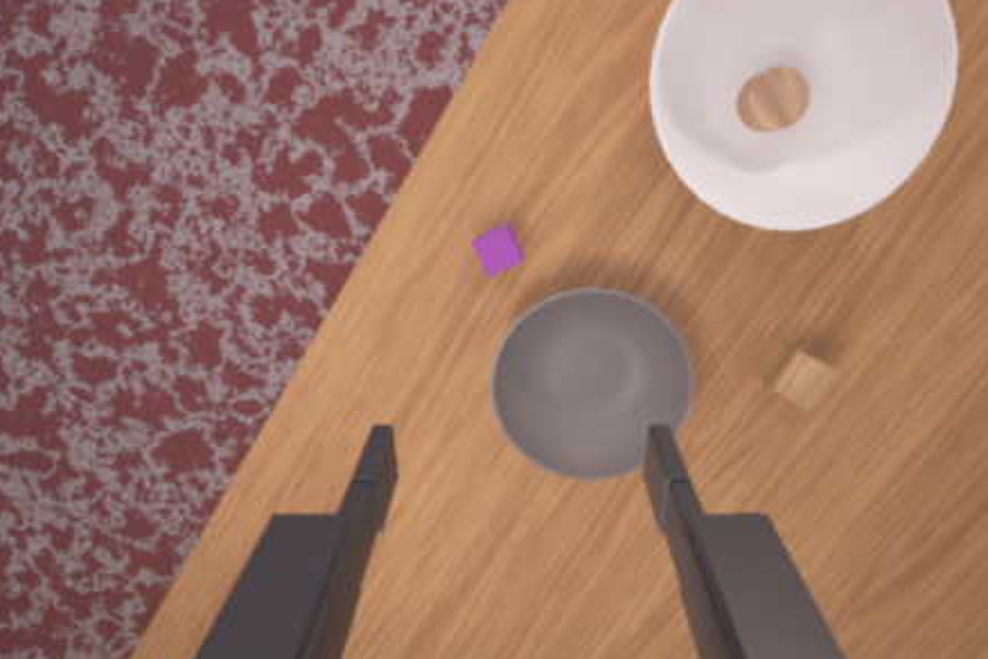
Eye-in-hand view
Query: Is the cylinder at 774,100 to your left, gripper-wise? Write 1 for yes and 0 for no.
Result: 0
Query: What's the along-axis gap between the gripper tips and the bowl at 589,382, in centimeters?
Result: 26.0 centimeters.
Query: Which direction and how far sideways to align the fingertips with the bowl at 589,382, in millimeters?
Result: Right: 58 millimeters.
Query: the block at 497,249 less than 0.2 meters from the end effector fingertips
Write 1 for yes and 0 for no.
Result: 0
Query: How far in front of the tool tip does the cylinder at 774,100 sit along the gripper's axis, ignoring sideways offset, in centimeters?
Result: 28.4 centimeters.
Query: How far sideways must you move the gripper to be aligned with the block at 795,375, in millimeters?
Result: Right: 213 millimeters.
